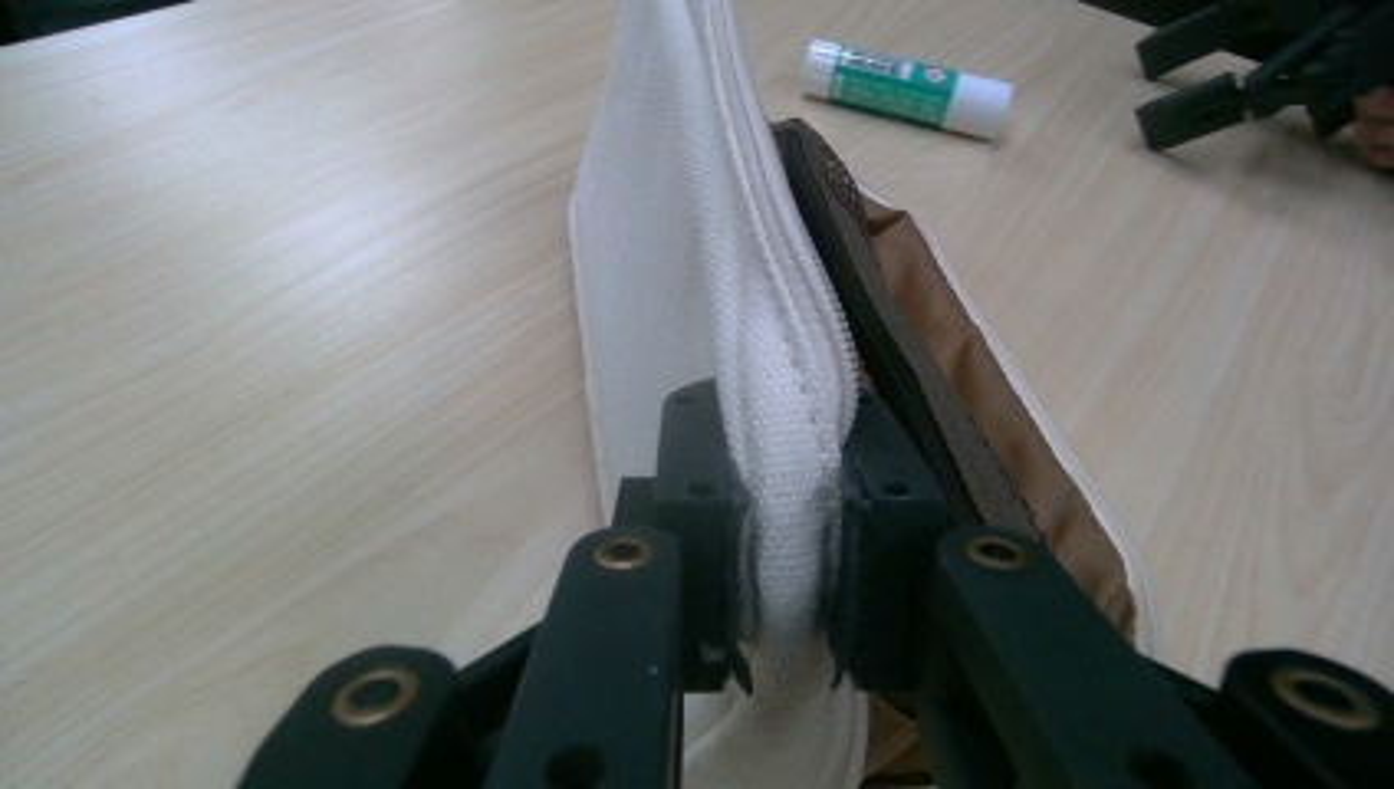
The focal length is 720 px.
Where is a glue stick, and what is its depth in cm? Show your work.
Location: (951, 100)
Opposite edges: (806, 66), (1008, 113)
Size in the image = √((1008 - 806)² + (113 - 66)²) = 207 px
True size ≈ 9.7 cm
Distance = focal length × true size / size in the image = 720 × 9.7 / 207 = 33.7 cm
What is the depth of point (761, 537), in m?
0.086
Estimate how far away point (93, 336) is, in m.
0.226
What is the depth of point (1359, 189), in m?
0.348
